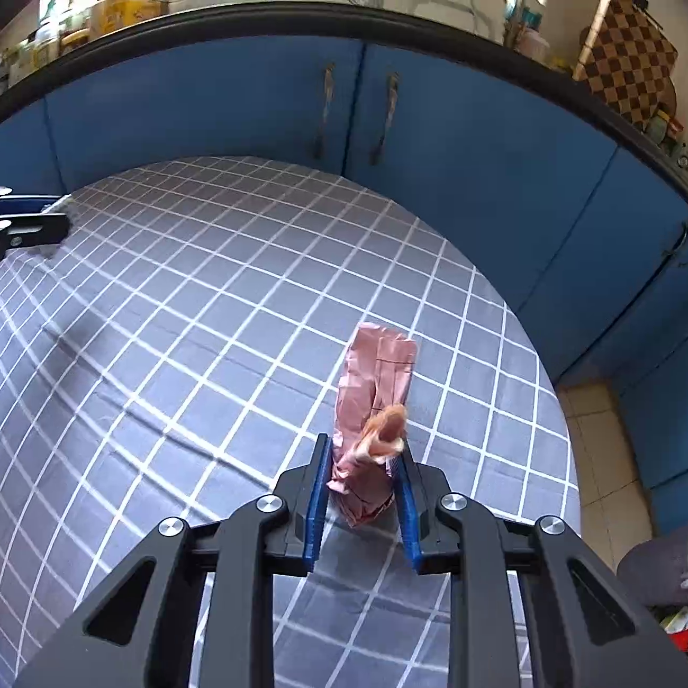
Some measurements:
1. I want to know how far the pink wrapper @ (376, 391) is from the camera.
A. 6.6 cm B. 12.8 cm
B. 12.8 cm
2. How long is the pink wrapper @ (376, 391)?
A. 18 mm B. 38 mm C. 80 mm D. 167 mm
C. 80 mm
